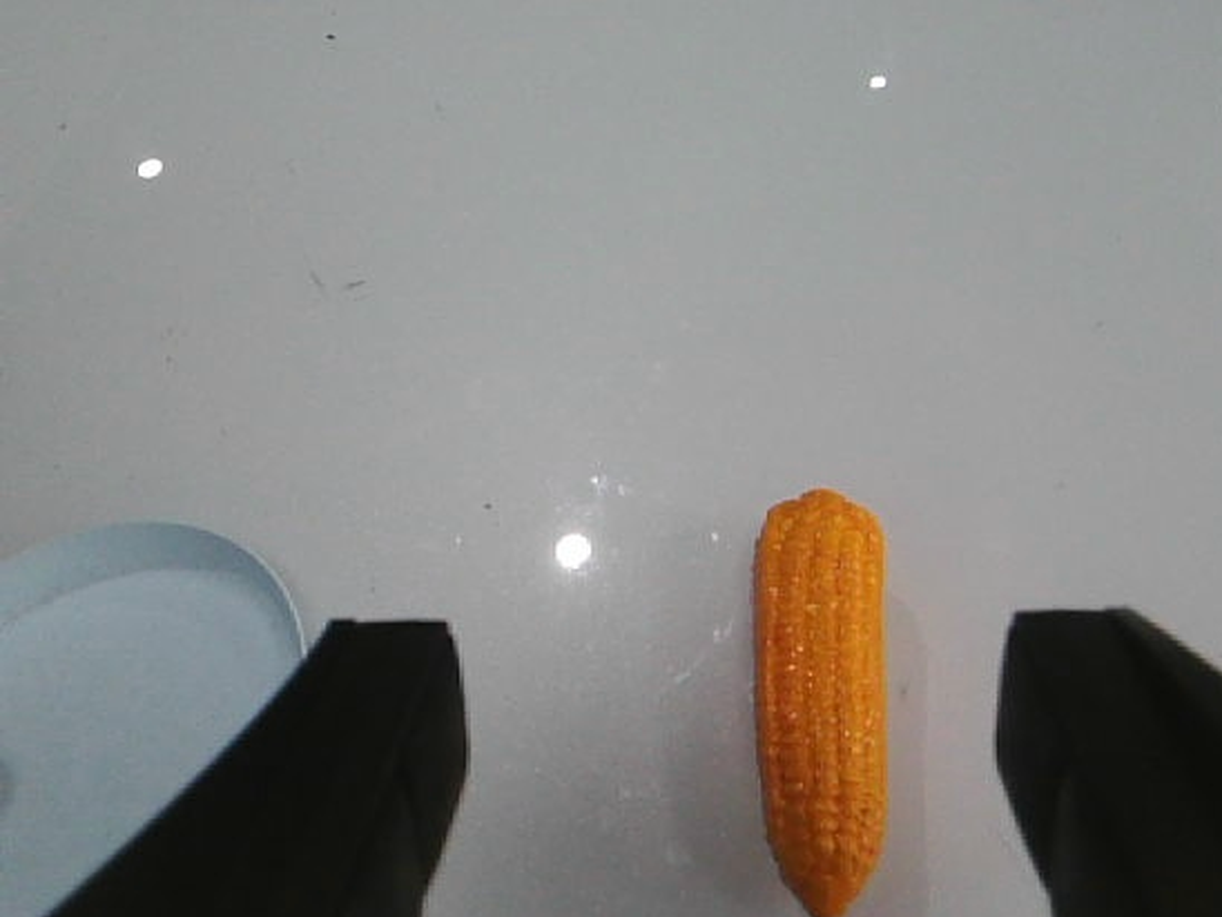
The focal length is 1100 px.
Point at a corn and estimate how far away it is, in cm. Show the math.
Location: (819, 547)
Opposite edges: (756, 706), (884, 703)
Apparent size = √((884 - 756)² + (706 - 703)²) = 128 px
True size ≈ 4.0 cm
Distance from the camera = focal length × true size / apparent size = 1100 × 4.0 / 128 = 34.4 cm
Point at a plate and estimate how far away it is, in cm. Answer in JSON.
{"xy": [150, 636], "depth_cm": 43.5}
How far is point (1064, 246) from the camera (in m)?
0.500
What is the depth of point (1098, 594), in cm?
39.8
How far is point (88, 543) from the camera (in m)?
0.453
